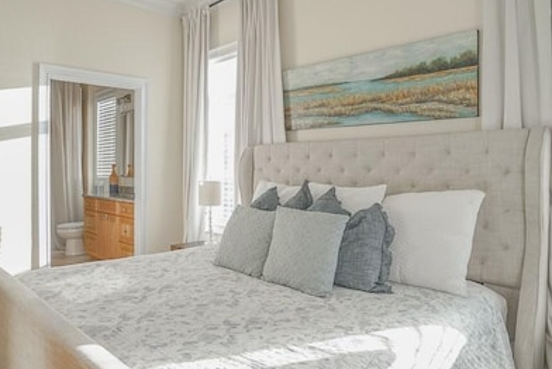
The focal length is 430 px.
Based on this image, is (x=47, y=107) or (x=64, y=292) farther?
(x=47, y=107)

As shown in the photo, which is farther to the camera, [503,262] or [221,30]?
[221,30]

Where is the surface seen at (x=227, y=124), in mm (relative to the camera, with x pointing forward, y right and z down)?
(4243, -498, -589)

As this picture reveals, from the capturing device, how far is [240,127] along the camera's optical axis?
12.7ft

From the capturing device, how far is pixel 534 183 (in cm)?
225

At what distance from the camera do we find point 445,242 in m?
2.23

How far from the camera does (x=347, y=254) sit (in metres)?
2.20

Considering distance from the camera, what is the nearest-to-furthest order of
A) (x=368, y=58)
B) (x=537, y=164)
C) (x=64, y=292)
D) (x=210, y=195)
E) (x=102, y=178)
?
(x=64, y=292) → (x=537, y=164) → (x=368, y=58) → (x=210, y=195) → (x=102, y=178)

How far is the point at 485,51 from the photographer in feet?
8.39

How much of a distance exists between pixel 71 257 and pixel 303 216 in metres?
4.57

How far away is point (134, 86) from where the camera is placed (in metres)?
4.23

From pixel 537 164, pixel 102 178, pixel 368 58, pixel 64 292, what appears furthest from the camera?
pixel 102 178

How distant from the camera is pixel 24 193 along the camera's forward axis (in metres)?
3.43

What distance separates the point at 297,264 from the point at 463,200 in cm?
90

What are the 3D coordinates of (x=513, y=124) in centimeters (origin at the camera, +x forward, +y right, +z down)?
(243, 122, -31)

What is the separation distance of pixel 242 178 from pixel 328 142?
876 mm

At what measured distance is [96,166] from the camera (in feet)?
20.7

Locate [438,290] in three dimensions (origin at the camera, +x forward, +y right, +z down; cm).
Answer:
(217, 77, 52)

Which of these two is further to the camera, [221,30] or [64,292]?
[221,30]

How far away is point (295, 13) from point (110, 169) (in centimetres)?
381

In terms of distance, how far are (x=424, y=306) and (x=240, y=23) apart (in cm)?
293

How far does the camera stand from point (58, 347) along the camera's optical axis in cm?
115

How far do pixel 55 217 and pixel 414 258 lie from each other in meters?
5.39
